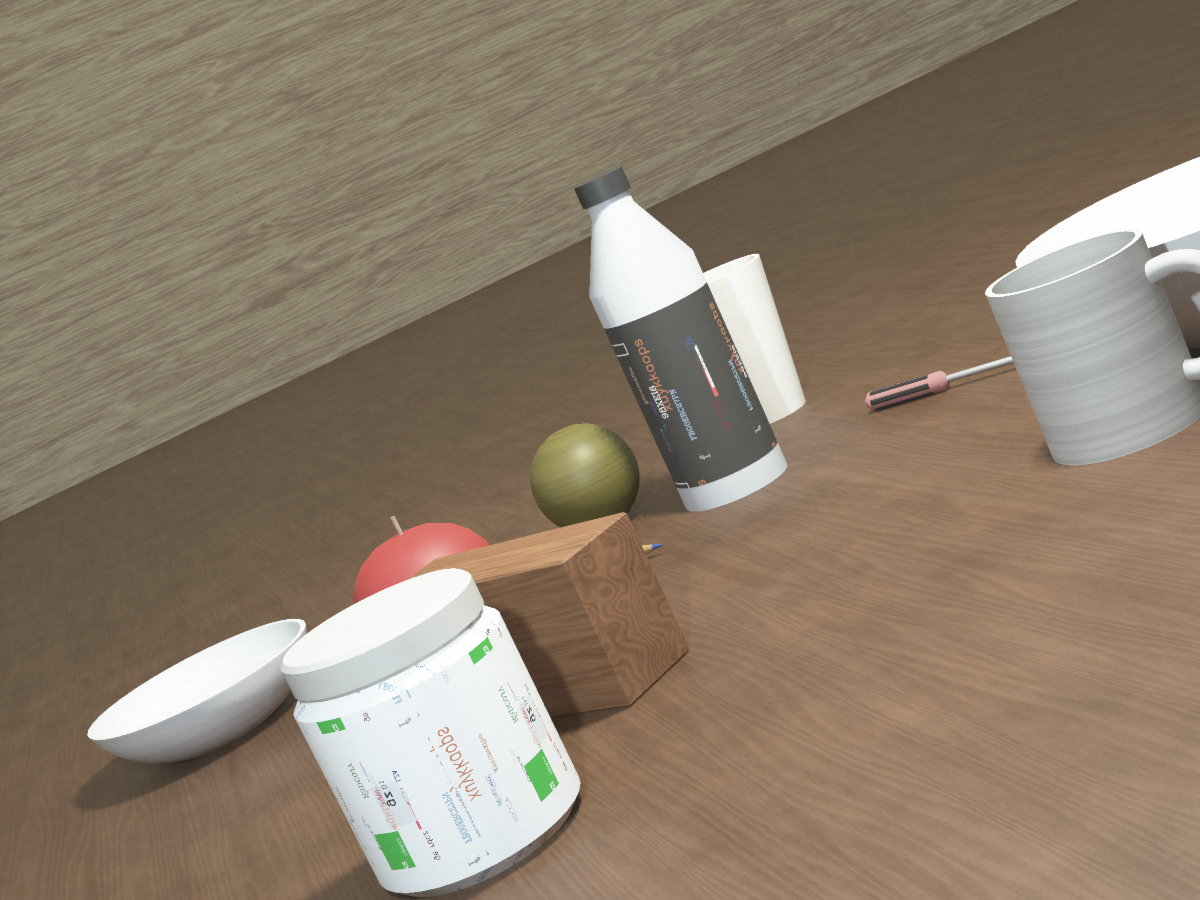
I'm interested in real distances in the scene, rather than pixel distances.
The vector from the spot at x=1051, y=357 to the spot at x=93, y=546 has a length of 165.3 centimeters.
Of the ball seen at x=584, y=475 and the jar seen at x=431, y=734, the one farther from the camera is the ball.
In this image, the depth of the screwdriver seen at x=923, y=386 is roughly 101.6 centimeters.
